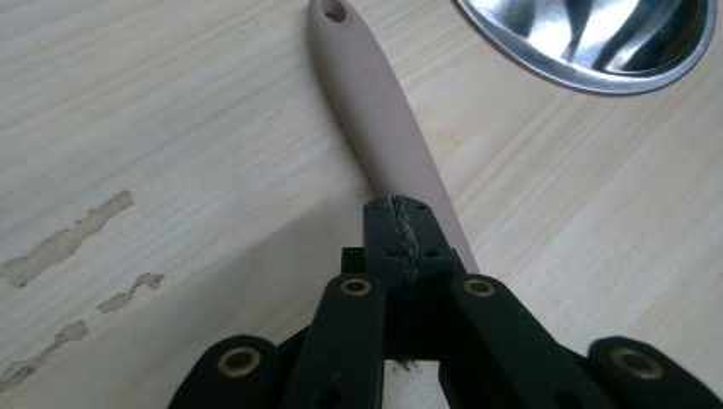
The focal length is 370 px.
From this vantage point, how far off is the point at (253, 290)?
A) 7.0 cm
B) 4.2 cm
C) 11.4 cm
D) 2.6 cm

C) 11.4 cm

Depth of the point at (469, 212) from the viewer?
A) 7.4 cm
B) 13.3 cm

B) 13.3 cm

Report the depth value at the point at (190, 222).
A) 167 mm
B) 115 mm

B) 115 mm

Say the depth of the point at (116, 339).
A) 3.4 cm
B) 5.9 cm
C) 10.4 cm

C) 10.4 cm

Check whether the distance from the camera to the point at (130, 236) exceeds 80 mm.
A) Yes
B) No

A) Yes

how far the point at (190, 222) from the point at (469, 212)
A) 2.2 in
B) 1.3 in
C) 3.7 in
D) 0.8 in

C) 3.7 in

